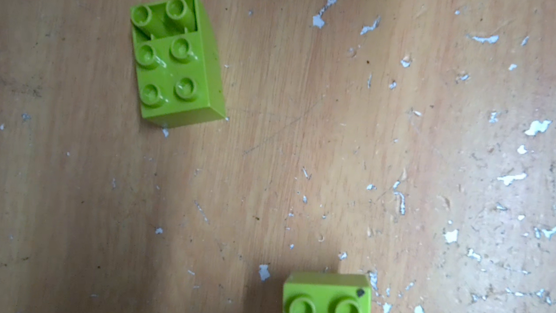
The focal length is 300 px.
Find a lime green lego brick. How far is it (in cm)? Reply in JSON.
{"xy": [323, 297], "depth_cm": 9.9}
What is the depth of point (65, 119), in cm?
15.1
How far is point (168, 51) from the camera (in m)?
0.126
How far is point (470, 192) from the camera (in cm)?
13.9
